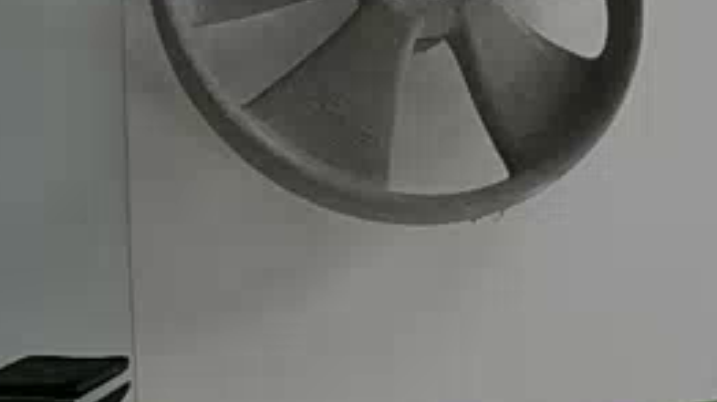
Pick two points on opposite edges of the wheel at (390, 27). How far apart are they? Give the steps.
Physical size ≈ 27.6 cm
Endpoints: (160, 27), (641, 27)
Apparent size = 641 - 160 = 481 px
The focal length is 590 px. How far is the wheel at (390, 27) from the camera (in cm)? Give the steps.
Depth = focal length · physical size / apparent size = 590 · 27.6 / 481 = 33.9 cm
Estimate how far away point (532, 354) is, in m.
0.412
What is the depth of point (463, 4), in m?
0.325
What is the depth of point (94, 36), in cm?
41.0
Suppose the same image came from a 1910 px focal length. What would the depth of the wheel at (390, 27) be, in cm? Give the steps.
Depth = focal length · physical size / apparent size = 1910 · 27.6 / 481 = 109.6 cm
